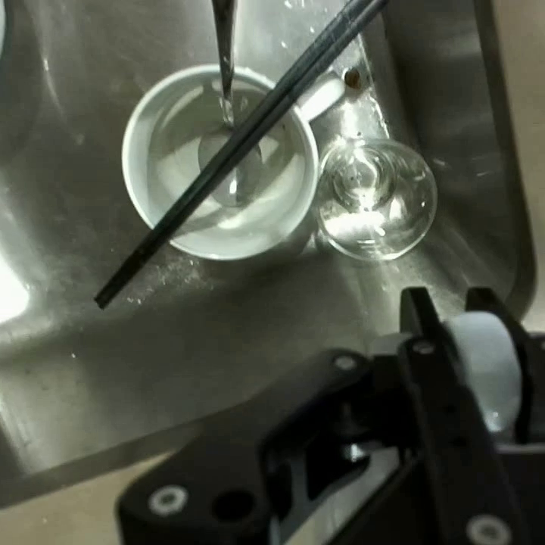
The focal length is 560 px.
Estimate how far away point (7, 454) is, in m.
0.312
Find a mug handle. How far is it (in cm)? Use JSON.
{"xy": [325, 91], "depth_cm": 31.7}
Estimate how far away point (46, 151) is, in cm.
37.8
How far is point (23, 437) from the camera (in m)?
0.325
